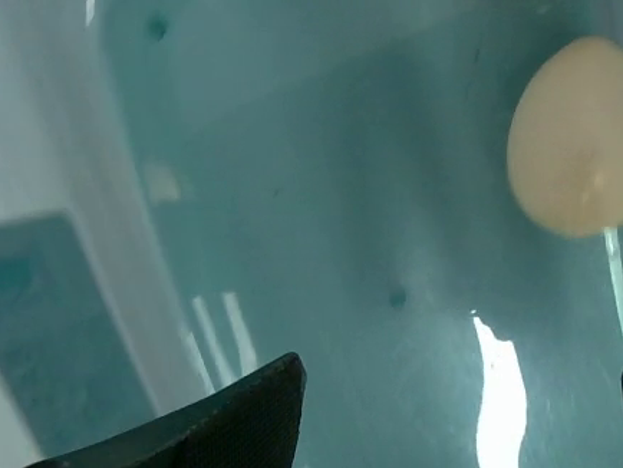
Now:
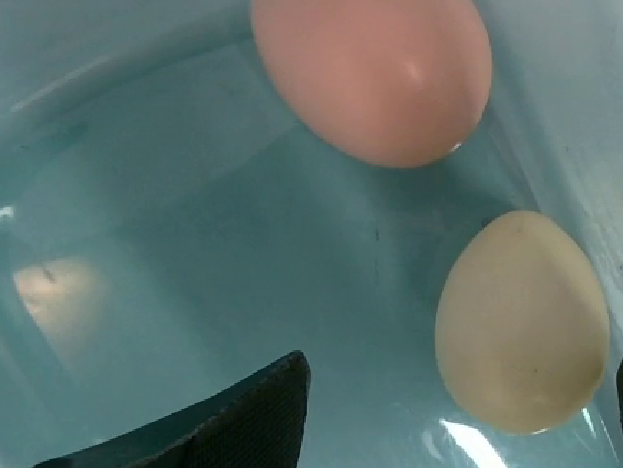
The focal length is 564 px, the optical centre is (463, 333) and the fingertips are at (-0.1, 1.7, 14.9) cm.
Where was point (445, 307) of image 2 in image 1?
[521, 114]
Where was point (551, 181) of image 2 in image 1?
out of view
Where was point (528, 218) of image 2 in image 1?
[603, 50]
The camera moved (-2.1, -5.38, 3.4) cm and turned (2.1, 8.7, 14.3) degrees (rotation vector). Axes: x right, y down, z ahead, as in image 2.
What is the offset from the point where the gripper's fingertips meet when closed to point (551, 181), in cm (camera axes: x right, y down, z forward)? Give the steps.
Match in image 1: out of view, so can't triangulate
Depth by eye ≈ 17.0 cm
Right of the camera = (x − centre x) × depth ÷ focal length = (551 − 463) × 17.0 ÷ 564 = 2.7 cm
Down from the camera = (y − centre y) × depth ÷ focal length = (181 − 333) × 17.0 ÷ 564 = -4.6 cm
From the fingertips = (right, down, depth) − fingertips = (2.7, -4.6, 17.0) − (-0.1, 1.7, 14.9) = (2.8, -6.3, 2.1) cm
Between the fingers? no
